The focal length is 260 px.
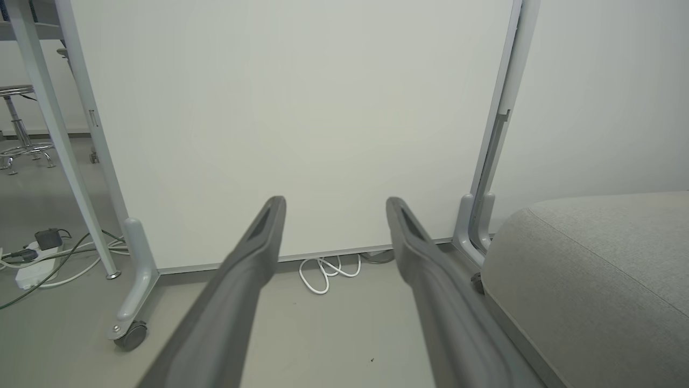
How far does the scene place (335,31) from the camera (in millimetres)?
576

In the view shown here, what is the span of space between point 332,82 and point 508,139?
55.6cm

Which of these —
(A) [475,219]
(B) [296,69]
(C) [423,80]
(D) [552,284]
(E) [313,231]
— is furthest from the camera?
(A) [475,219]

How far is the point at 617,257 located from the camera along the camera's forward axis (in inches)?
15.45

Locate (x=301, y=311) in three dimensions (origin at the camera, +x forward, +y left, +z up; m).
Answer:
(0.701, 0.115, -0.338)

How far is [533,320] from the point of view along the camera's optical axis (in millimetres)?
494

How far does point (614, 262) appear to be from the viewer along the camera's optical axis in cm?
39.0

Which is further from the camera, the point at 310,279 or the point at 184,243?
the point at 310,279

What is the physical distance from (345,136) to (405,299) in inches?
19.25

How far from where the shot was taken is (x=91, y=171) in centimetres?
159.2

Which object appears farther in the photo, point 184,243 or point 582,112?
point 582,112

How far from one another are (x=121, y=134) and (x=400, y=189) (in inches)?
27.72

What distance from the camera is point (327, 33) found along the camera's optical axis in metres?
0.573

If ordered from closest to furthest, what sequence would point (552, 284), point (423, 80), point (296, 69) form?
1. point (552, 284)
2. point (296, 69)
3. point (423, 80)

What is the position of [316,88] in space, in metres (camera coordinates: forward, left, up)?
(0.615, 0.067, 0.229)

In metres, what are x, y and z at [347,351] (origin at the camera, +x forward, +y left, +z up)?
(0.605, -0.006, -0.384)

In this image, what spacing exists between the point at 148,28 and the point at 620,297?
36.74 inches

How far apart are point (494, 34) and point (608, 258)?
556 millimetres

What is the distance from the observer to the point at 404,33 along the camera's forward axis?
0.605 metres

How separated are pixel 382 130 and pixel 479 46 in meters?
0.320

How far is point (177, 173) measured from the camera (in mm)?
629

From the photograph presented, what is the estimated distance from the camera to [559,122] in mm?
788
